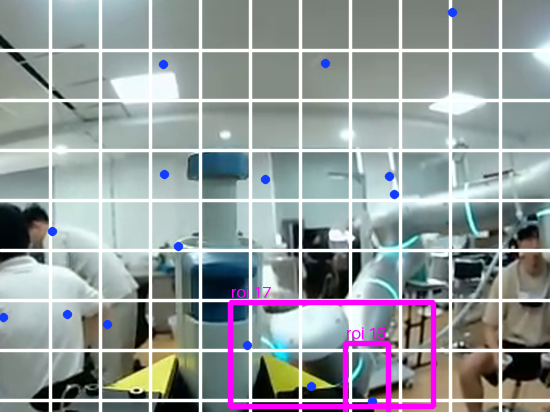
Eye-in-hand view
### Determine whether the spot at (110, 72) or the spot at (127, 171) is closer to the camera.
The spot at (110, 72)

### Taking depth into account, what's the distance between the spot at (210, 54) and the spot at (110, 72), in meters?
~0.89m

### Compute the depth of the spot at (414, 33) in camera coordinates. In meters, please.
~2.27m

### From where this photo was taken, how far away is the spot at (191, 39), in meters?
~2.24m

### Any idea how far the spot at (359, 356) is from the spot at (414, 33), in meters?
~2.64m

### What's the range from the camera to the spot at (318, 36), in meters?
~2.39m

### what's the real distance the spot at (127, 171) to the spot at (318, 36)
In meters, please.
~3.87m

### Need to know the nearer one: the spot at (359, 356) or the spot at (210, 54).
The spot at (359, 356)

